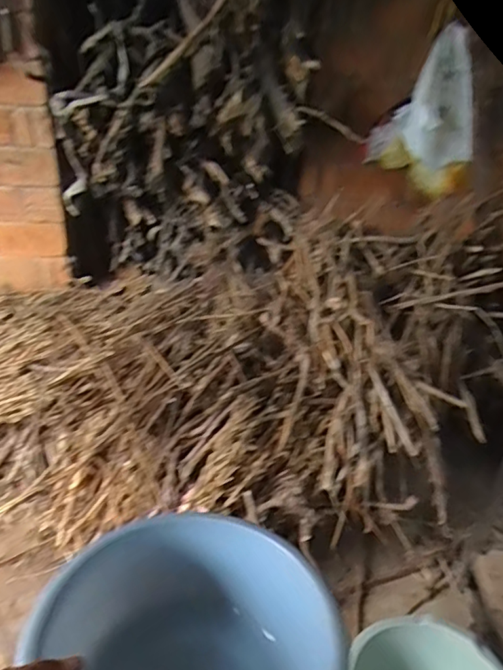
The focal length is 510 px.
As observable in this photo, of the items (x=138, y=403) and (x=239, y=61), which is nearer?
(x=138, y=403)

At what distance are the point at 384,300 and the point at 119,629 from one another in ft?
3.38

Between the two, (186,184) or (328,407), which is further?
(186,184)

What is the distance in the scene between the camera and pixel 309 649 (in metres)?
0.47

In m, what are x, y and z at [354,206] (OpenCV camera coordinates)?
(0.299, -0.373, 1.479)

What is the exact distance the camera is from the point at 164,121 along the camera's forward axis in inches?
54.74

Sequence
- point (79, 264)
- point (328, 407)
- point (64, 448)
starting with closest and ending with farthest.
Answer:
point (328, 407)
point (64, 448)
point (79, 264)

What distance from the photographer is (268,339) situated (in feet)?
4.25

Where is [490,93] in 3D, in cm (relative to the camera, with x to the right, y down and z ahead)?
(64.8, -65.3, 138.2)

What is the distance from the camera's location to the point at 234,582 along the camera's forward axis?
19.54 inches

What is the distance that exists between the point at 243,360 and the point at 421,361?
0.44 metres

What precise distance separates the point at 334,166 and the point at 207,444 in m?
0.99

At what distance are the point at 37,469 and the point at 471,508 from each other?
1.25m

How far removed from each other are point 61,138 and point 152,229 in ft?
1.36

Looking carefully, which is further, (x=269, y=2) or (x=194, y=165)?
(x=194, y=165)

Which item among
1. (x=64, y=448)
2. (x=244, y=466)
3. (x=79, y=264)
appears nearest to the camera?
(x=244, y=466)

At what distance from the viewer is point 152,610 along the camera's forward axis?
0.49 metres

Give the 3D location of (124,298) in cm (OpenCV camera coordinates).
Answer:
(-40.6, -11.6, 162.6)

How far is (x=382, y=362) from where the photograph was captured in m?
1.24

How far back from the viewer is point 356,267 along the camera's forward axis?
50.13 inches

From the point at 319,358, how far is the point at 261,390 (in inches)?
6.30

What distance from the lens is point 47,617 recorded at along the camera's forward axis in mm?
450

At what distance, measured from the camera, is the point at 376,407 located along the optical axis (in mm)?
1219
